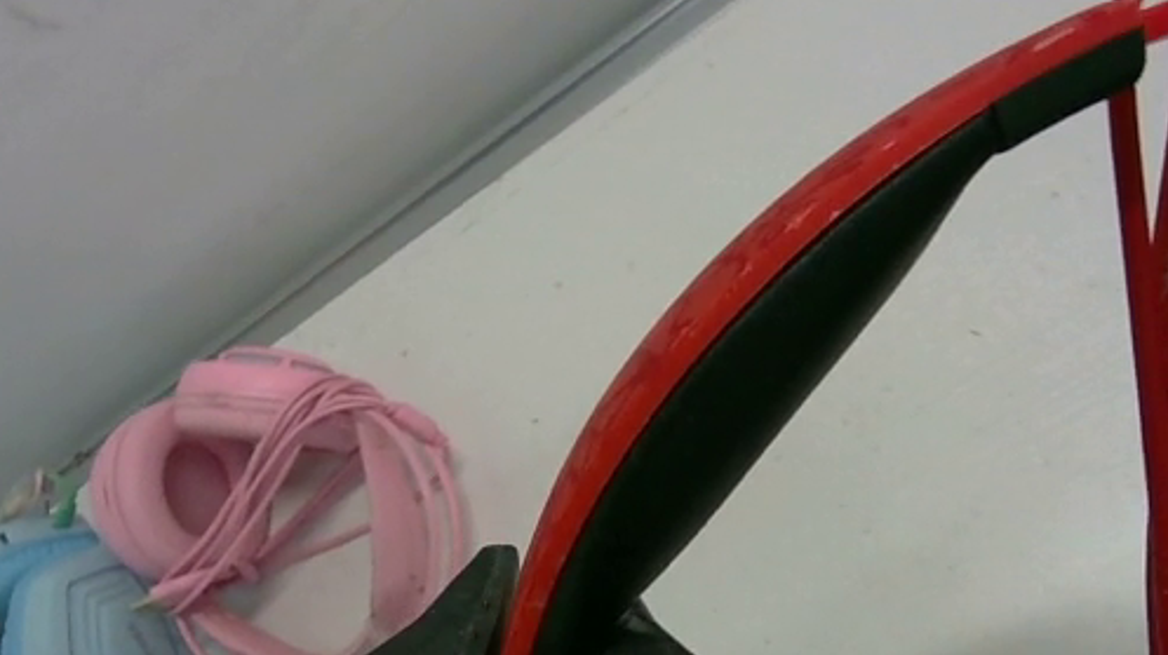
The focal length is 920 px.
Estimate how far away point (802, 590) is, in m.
0.40
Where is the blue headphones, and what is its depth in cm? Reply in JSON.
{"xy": [36, 611], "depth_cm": 47.8}
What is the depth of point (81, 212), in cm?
56.6
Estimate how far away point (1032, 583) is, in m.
0.36
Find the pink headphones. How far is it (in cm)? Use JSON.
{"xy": [186, 477], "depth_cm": 50.9}
